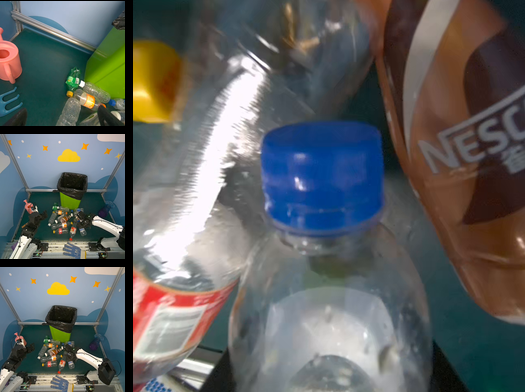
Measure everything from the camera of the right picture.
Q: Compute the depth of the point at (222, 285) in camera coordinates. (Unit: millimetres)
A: approximately 117mm
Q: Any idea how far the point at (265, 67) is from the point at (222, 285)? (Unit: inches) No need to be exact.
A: approximately 3in
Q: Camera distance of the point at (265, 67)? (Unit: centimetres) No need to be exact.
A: approximately 8cm
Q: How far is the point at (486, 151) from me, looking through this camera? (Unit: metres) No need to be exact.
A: approximately 0.08m
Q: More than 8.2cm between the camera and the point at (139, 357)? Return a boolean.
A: true
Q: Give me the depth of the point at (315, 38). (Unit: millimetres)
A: approximately 82mm
